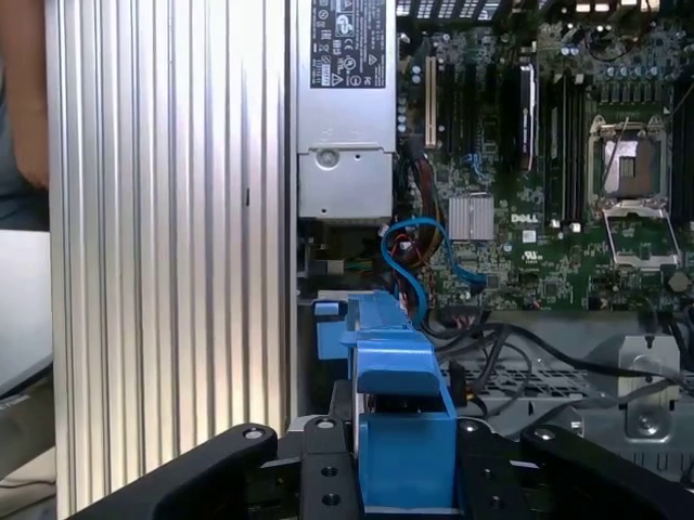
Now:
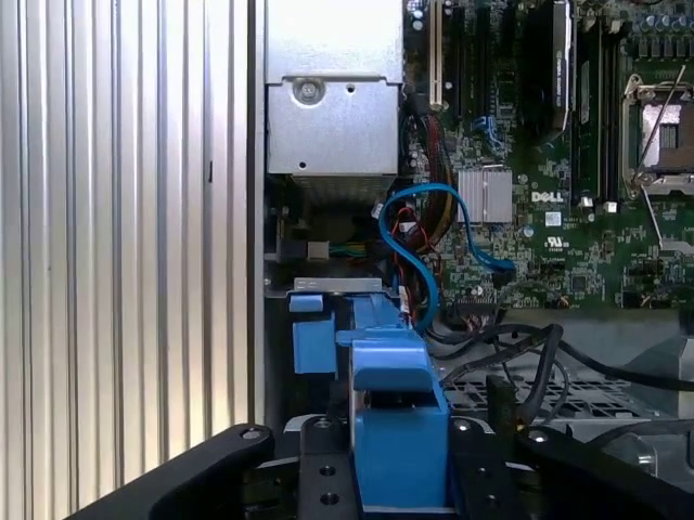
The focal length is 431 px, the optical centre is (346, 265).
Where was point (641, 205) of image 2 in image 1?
[603, 224]
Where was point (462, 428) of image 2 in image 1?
on the gripper
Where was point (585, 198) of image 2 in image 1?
[553, 220]
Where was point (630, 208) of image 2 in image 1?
[594, 227]
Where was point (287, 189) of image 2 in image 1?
[312, 223]
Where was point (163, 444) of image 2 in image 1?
[211, 417]
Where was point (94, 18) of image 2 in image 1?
[155, 73]
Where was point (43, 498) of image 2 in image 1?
[118, 457]
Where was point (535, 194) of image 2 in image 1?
[514, 216]
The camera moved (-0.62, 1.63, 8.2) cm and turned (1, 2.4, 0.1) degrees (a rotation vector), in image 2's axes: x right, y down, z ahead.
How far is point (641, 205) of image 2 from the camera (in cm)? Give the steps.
Same point in image 1: (603, 224)
Lens distortion: small
With the camera's turn undone = (603, 224) rotated by (-1, -2.4, -0.1) degrees = (579, 232)
Parallax in x = 579 - 641 = -62 px
Pixels from centre = 579 - 346 = 233 px
Depth = (focal length * move right - pixels from centre * move ahead) / parallax = (431 * (-0.62) - 233 * 8.2) / (-62) = (-267.22 - 1910.6) / (-62) = -2177.82 / (-62) = 35.1 cm
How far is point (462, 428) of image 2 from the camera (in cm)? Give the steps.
Same point in image 1: it moves with the camera, so can't triangulate
Estimated depth: about 11.4 cm
